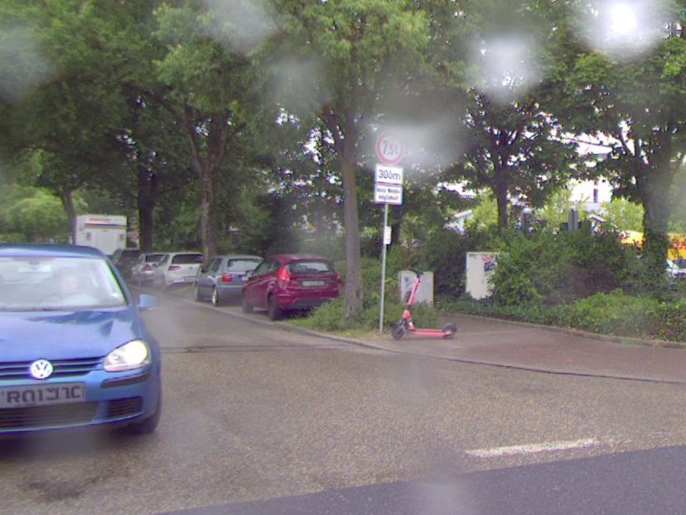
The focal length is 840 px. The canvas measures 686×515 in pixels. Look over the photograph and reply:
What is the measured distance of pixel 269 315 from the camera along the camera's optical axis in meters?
18.5

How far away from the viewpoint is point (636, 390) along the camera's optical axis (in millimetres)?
8522

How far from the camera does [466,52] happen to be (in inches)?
577

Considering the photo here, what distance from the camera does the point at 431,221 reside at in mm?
22337

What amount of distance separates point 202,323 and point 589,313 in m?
7.02

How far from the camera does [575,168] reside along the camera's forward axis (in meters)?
23.3

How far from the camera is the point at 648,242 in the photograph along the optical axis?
675 inches

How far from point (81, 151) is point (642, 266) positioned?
3306cm

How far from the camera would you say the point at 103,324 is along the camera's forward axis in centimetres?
659

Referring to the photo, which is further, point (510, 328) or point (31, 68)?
point (31, 68)

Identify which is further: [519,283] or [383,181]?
[519,283]

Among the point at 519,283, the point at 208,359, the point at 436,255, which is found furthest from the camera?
the point at 436,255

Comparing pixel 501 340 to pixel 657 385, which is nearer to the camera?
pixel 657 385

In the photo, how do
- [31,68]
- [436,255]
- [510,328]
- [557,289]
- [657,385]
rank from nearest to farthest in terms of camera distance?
[657,385], [510,328], [557,289], [436,255], [31,68]

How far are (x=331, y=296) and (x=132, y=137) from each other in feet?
78.7

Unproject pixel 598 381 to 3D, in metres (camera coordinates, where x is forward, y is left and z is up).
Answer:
(9.22, -2.88, -1.36)

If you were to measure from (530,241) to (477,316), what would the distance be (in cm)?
288

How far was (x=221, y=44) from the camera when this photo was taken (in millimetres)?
14039

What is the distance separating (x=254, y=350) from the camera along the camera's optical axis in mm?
11897

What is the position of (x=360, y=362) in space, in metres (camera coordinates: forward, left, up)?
(10.73, -0.23, -1.27)

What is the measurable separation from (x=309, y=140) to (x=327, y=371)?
1072 inches

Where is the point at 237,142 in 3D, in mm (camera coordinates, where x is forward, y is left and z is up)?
(43410, 5051, 5517)

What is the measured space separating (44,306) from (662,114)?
14095 millimetres
